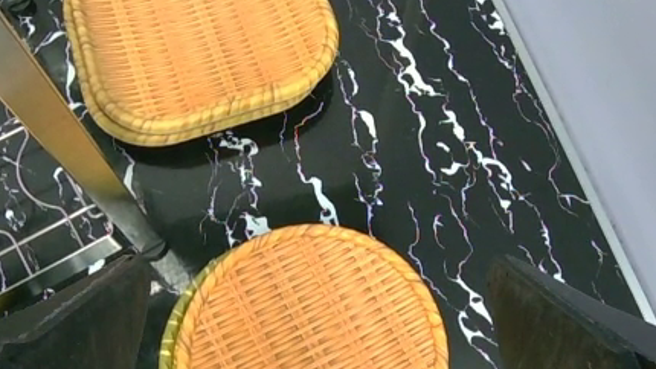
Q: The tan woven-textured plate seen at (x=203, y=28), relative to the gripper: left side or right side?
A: left
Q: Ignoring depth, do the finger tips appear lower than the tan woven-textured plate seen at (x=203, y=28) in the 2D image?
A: yes
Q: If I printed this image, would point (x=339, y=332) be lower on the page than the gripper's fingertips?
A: yes
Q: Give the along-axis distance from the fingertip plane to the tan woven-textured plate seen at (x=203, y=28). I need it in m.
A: 0.348 metres
